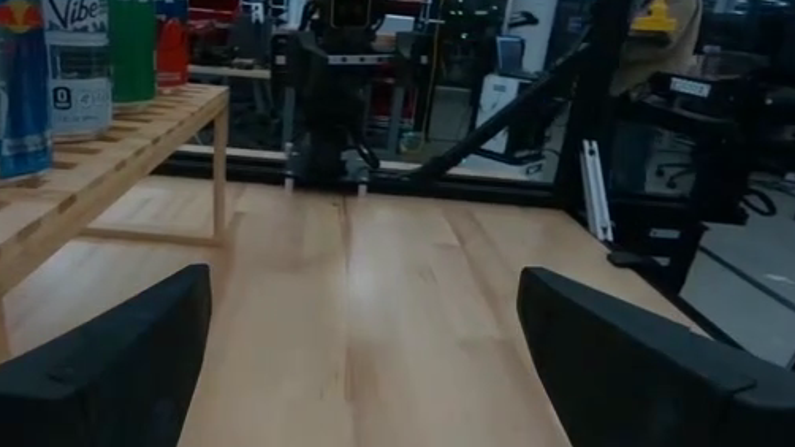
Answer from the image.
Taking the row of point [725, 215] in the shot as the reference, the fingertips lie below it.
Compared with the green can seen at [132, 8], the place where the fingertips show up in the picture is lower.
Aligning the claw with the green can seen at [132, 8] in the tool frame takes 139 mm to the left and 63 mm up.
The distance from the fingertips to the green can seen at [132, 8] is 296 mm.
